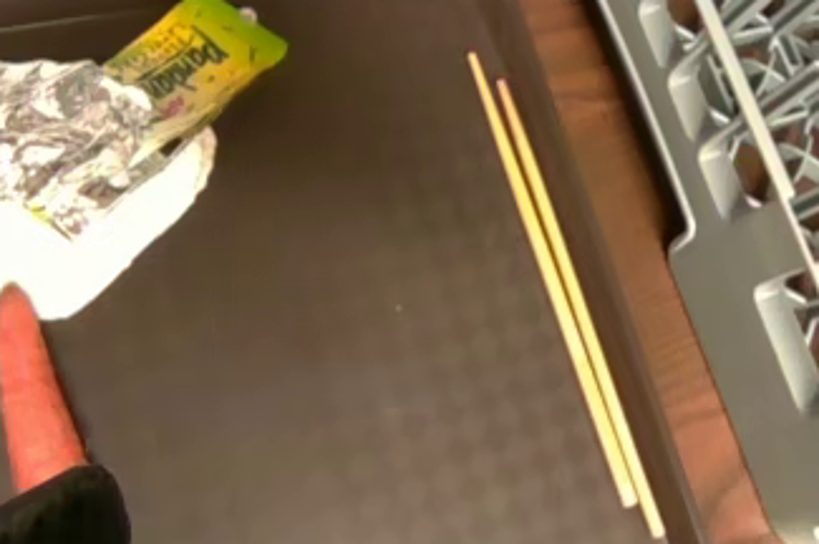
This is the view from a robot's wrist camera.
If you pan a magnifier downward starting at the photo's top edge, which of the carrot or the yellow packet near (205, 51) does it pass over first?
The yellow packet
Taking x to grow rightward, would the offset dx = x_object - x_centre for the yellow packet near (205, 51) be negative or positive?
Negative
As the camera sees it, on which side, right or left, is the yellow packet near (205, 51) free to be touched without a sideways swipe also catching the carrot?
Right
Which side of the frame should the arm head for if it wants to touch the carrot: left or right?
Left
